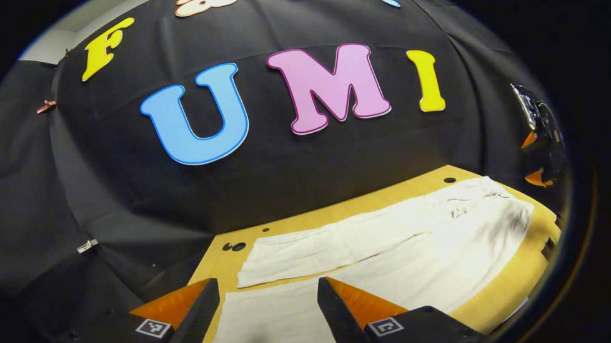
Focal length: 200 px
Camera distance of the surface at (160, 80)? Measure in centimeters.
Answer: Around 44.6 centimeters.
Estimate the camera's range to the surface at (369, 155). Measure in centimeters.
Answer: Estimated at 67.9 centimeters.
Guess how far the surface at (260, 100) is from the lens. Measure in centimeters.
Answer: It's 53.6 centimeters away.
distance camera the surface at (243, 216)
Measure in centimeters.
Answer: That's 69.4 centimeters.
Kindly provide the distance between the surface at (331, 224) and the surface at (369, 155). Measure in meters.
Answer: 0.297 meters
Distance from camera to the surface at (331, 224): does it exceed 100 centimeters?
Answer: No
